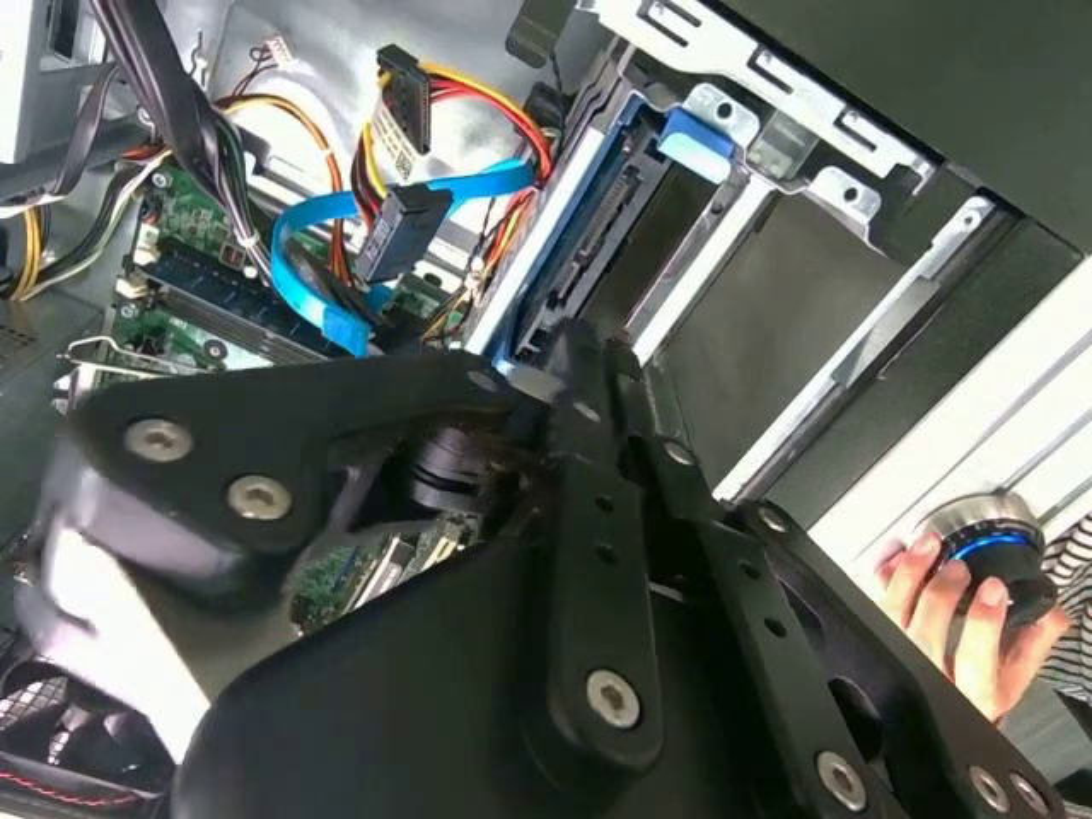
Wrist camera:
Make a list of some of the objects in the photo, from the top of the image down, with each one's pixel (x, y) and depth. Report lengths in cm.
1. black power connector: [408, 92], 17.1 cm
2. black cable bundle: [91, 116], 21.5 cm
3. black cable bundle: [200, 139], 21.2 cm
4. black power connector: [410, 217], 13.7 cm
5. black cable bundle: [99, 232], 30.8 cm
6. multicolored wire bundle: [338, 260], 27.5 cm
7. multicolored wire bundle: [28, 277], 30.4 cm
8. blue flat cable: [335, 323], 15.4 cm
9. black cooling fan: [63, 739], 30.8 cm

